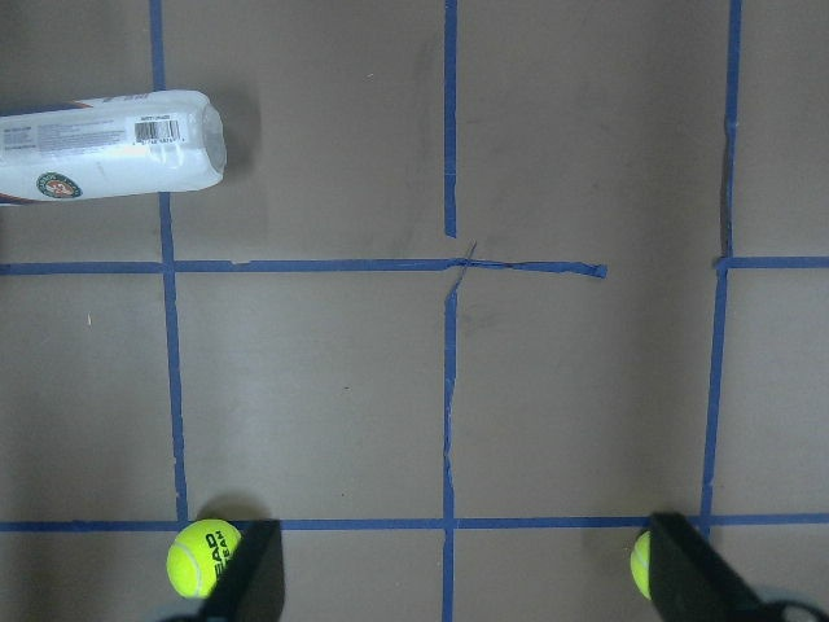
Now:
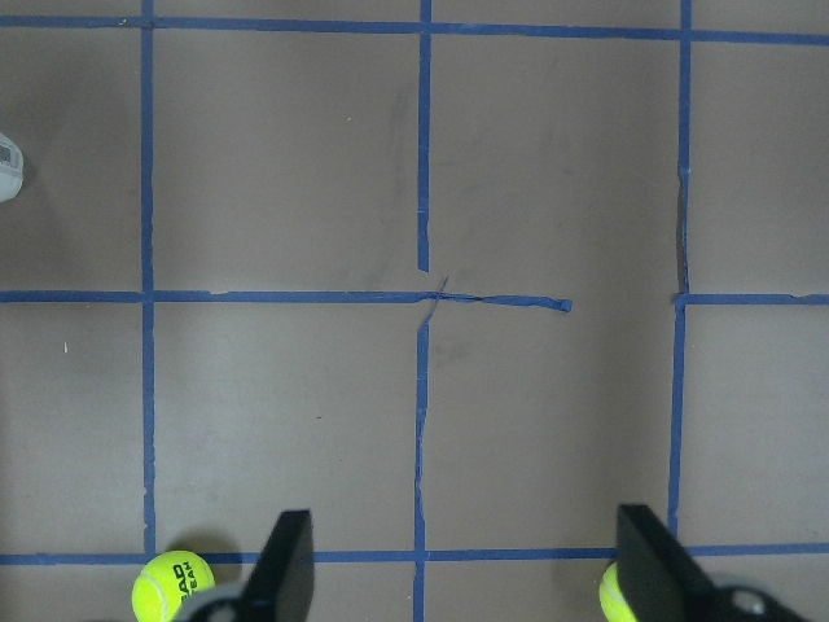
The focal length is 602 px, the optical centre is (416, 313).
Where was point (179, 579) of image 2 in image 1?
[212, 548]
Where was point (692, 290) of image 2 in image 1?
[735, 254]
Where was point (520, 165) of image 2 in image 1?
[553, 121]
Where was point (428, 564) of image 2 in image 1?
[457, 531]
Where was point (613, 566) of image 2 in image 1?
[645, 535]
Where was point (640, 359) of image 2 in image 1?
[678, 326]
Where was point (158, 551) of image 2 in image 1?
[191, 519]
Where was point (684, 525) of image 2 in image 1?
[719, 494]
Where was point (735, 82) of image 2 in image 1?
[791, 24]
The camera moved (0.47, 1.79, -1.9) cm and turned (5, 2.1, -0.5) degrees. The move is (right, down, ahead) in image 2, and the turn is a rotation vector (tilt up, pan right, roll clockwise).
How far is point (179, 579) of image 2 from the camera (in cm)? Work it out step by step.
In image 1: (212, 548)
Lens distortion: small
Without the rotation = (212, 548) rotated by (-5, -2.1, 0.5) degrees = (176, 613)
Parallax in y = 613 − 579 = 34 px
Pixels from centre = 613 − 313 = 300 px
Depth = (focal length × move down − pixels from centre × move ahead) / parallax = (602 × 1.79 − 300 × (-1.9)) / 34 = (1077.58 − (-570)) / 34 = 1647.58 / 34 = 48.5 cm
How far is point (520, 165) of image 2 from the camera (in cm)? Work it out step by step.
In image 1: (553, 121)
Lens distortion: small
Without the rotation = (553, 121) rotated by (-5, -2.1, 0.5) degrees = (528, 180)
Parallax in y = 180 − 165 = 15 px
Pixels from centre = 180 − 313 = -133 px
Depth = (focal length × move down − pixels from centre × move ahead) / parallax = (602 × 1.79 − (-133) × (-1.9)) / 15 = (1077.58 − 252.7) / 15 = 824.88 / 15 = 55.0 cm
